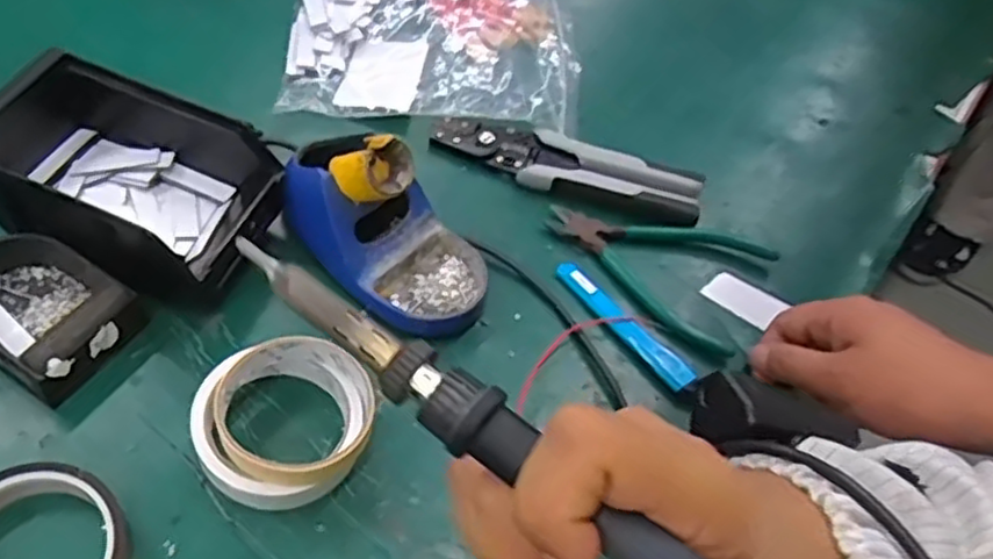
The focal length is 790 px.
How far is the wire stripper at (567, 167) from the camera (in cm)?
58.0
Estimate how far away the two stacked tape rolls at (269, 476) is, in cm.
43.8
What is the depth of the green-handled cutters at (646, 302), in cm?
54.1
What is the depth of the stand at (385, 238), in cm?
49.3
